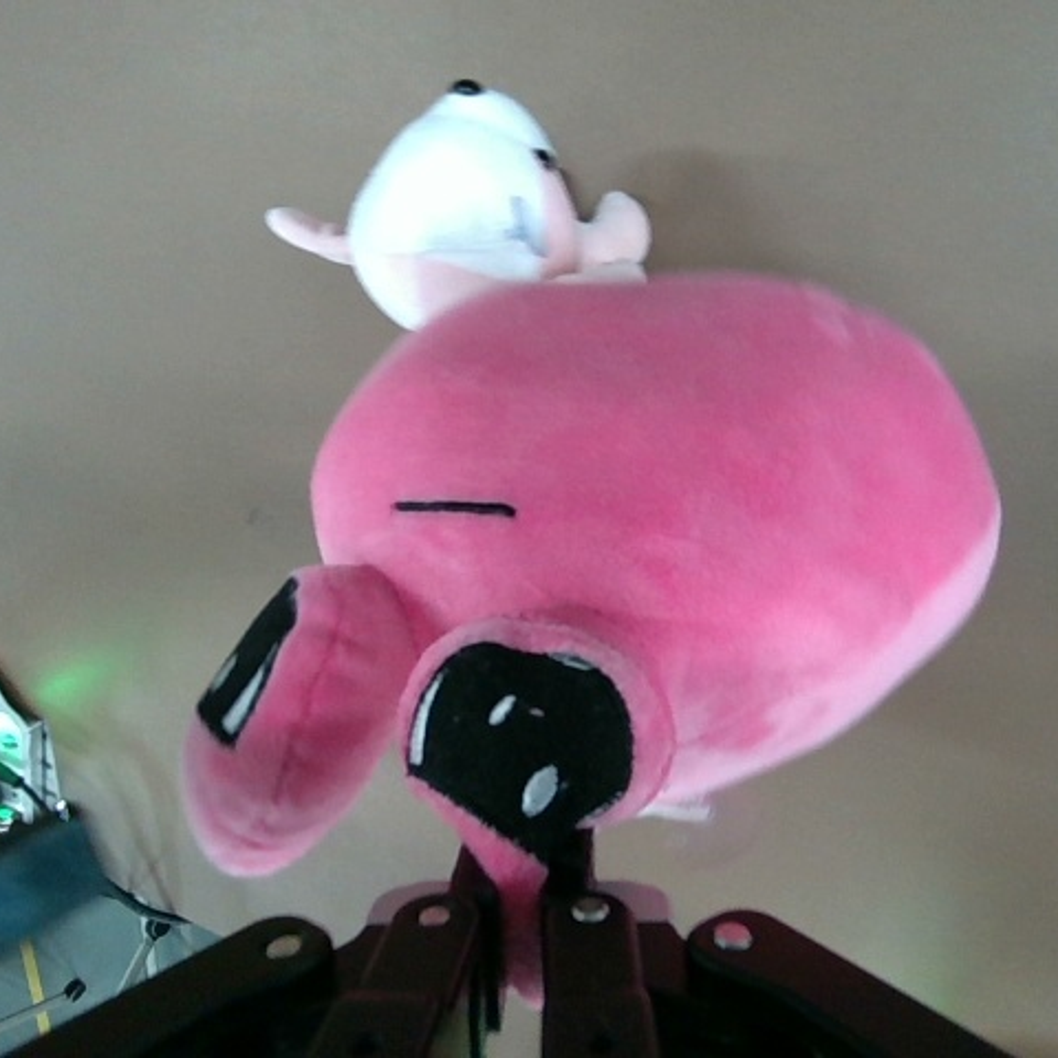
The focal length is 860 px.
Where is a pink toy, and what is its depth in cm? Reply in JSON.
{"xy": [644, 530], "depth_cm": 17.0}
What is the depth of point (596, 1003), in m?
0.091
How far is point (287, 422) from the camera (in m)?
0.629
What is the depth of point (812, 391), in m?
0.187
